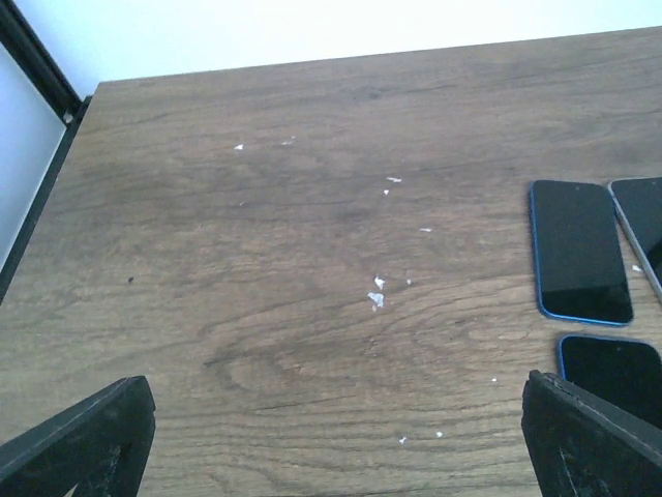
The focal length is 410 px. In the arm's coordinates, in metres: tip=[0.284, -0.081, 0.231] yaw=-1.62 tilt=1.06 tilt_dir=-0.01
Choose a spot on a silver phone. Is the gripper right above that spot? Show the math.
Silver phone: pixel (637, 196)
Where the gripper would land: (361, 490)
Gap right in the picture: about 0.272 m
Gap up in the picture: about 0.235 m
Picture right, in the arm's axes = (cos(yaw), sin(yaw)) = (cos(-1.62), sin(-1.62)) = (-0.049, -0.999)
Picture up, in the arm's axes = (-sin(yaw), cos(yaw)) = (0.999, -0.049)
Move = gap right * picture right + gap up * picture up = 0.272 * (-0.049, -0.999) + 0.235 * (0.999, -0.049) = (0.221, -0.283) m
Goal = tip + move = (0.284, -0.081) + (0.221, -0.283) = (0.505, -0.364) m
Distance to move = sqrt(0.221^2 + (-0.283)^2) = 0.359 m
Lined up (within 0.02 m)? 0.359 >= 0.02, so no
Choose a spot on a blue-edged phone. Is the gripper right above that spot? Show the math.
Blue-edged phone: pixel (580, 271)
Where the gripper would land: (361, 490)
Gap right in the picture: about 0.194 m
Gap up in the picture: about 0.157 m
Picture right, in the arm's axes = (cos(yaw), sin(yaw)) = (cos(-1.62), sin(-1.62)) = (-0.049, -0.999)
Picture up, in the arm's axes = (-sin(yaw), cos(yaw)) = (0.999, -0.049)
Move = gap right * picture right + gap up * picture up = 0.194 * (-0.049, -0.999) + 0.157 * (0.999, -0.049) = (0.147, -0.201) m
Goal = tip + move = (0.284, -0.081) + (0.147, -0.201) = (0.431, -0.282) m
Distance to move = sqrt(0.147^2 + (-0.201)^2) = 0.249 m
Lined up (within 0.02 m)? 0.249 >= 0.02, so no
